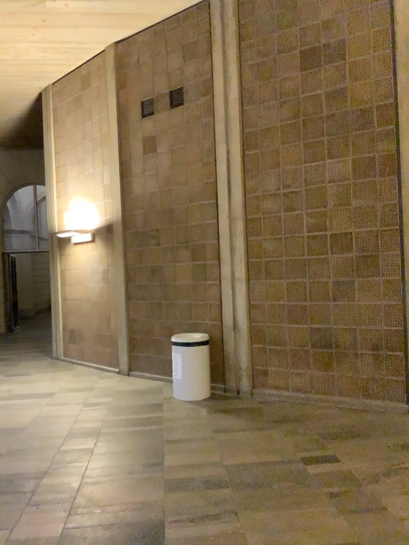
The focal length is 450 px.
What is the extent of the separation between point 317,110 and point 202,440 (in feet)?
11.8

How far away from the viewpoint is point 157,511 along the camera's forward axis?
112 inches

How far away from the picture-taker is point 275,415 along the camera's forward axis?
4.55 metres

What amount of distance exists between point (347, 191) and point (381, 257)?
0.77m

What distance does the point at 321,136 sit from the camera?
4906mm

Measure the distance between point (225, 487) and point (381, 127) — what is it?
3652mm

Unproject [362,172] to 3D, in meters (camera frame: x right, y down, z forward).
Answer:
(1.63, -0.97, 4.68)

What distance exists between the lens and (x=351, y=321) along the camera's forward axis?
15.7 feet

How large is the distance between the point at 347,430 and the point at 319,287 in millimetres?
1516

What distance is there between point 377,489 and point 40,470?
2411mm

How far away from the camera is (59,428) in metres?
4.36

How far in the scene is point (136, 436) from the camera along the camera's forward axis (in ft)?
13.4

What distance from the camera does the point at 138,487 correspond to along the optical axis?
3139mm

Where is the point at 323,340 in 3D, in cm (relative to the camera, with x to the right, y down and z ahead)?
(130, 80, 493)

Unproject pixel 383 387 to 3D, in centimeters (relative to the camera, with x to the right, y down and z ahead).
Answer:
(183, 123, 463)

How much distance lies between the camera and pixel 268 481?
316 cm

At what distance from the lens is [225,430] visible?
4164mm
